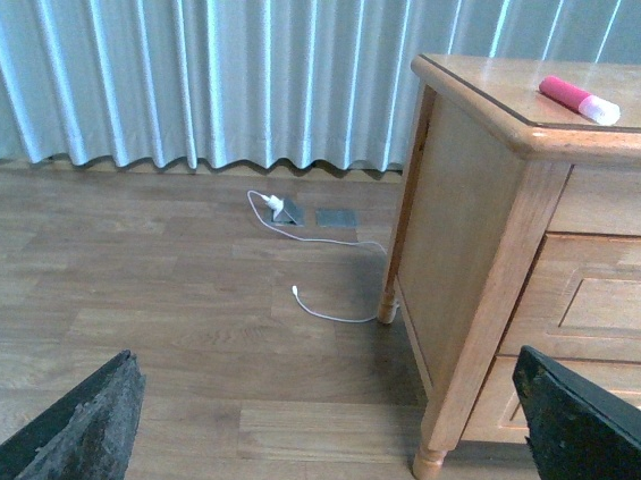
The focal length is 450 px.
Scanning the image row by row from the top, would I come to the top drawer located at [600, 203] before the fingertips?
yes
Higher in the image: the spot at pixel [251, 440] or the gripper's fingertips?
the gripper's fingertips
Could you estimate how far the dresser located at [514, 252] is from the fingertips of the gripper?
38.6 cm
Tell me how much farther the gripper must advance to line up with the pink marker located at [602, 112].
29.9 cm
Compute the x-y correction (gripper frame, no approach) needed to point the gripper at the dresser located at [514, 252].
21.2 cm to the right and 12.0 cm down
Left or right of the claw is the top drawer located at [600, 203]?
right
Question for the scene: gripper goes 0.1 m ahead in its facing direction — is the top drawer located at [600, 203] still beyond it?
yes
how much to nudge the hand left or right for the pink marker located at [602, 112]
25.1 cm to the right
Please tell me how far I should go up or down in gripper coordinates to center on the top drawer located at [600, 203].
6.9 cm down
